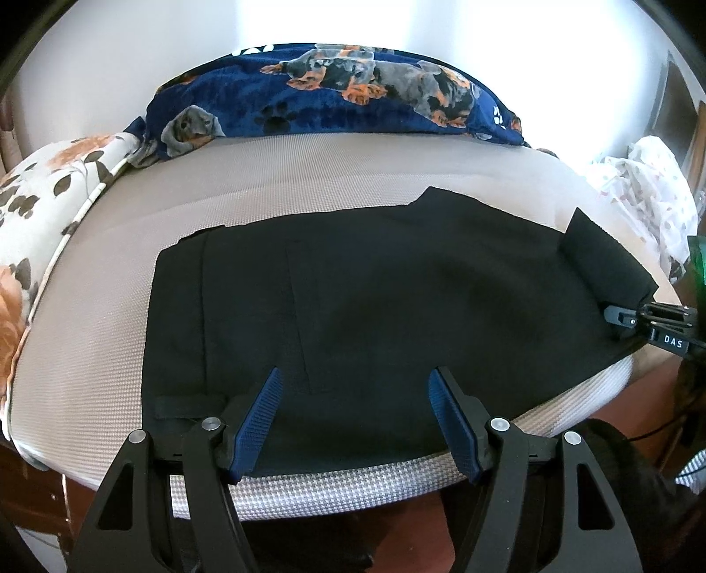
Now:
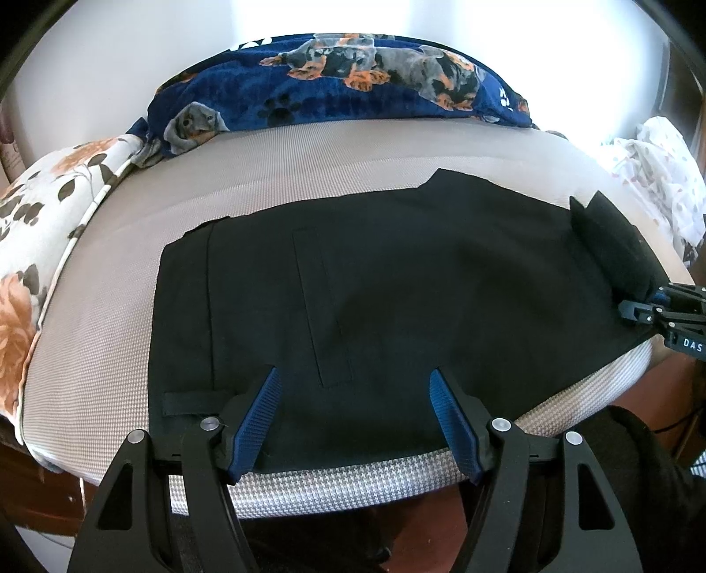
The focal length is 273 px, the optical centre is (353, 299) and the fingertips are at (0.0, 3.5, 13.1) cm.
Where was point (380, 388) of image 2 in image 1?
[368, 395]
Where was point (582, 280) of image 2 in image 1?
[565, 297]
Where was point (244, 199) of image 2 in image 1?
[238, 207]
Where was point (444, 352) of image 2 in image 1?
[432, 362]
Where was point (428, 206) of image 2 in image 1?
[418, 223]
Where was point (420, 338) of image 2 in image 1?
[407, 349]
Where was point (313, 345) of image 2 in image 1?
[303, 353]
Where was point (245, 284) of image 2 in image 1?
[238, 293]
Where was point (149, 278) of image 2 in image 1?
[142, 281]
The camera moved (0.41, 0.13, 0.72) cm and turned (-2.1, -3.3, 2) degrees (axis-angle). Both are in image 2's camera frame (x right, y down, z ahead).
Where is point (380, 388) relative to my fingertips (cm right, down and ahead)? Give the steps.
In image 1: (368, 395)
Lens distortion: small
With the camera's turn undone = (368, 395) rotated by (2.1, 3.3, -2) degrees = (387, 384)
Shift in x = 387 - 380 = 7 px, too small to triangulate
Estimated depth ≈ 14.1 cm
Right of the camera ≈ 1.4 cm
Down from the camera ≈ 4.8 cm
Offset = (right, down, depth) - fingertips = (1.4, 4.8, 14.1) - (0.0, 3.5, 13.1) = (1.4, 1.3, 1.0) cm
Between the fingers? maybe
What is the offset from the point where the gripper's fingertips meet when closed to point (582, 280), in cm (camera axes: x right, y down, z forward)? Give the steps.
In image 1: (565, 297)
Lens distortion: too large to triangulate
Estimated depth ≈ 18.7 cm
Right of the camera ≈ 21.3 cm
Down from the camera ≈ -1.7 cm
Offset = (right, down, depth) - fingertips = (21.3, -1.7, 18.7) - (0.0, 3.5, 13.1) = (21.3, -5.2, 5.6) cm
Between the fingers? no
